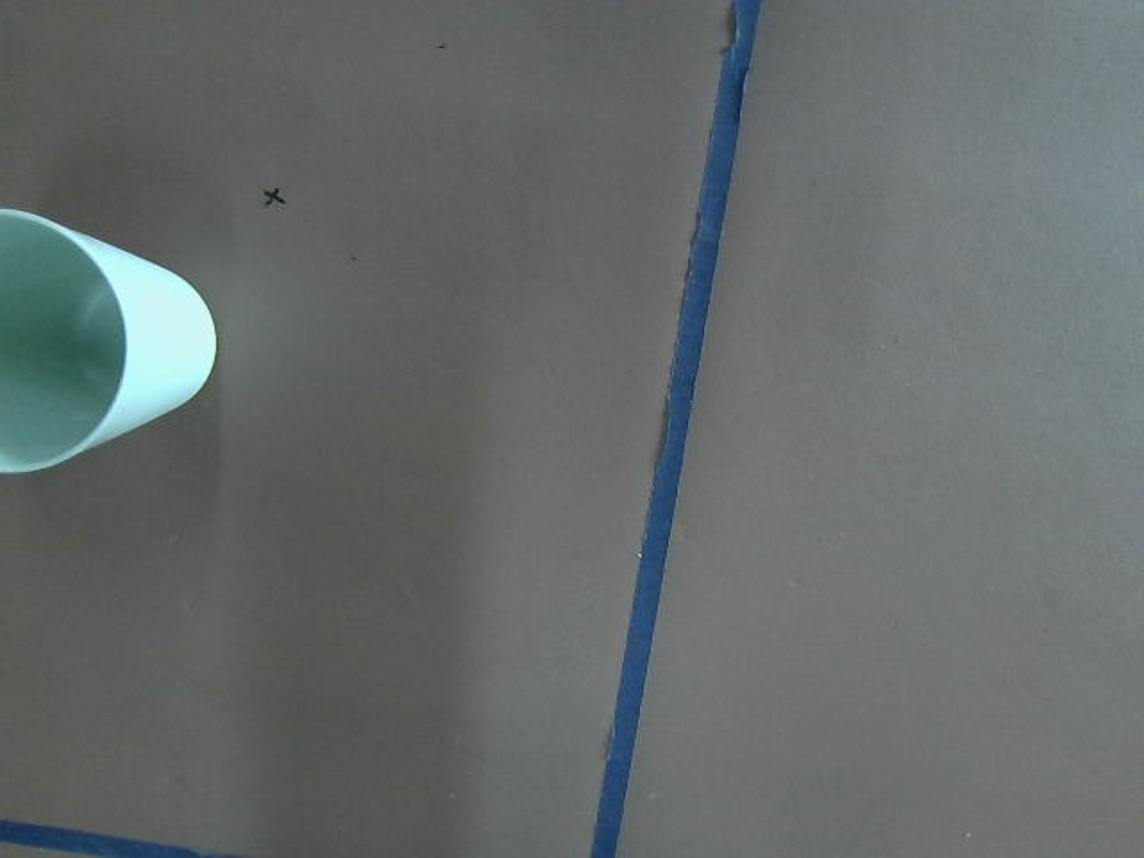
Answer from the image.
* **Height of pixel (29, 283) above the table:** 4 cm
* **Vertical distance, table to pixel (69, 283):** 2 cm
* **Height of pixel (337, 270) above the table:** 0 cm
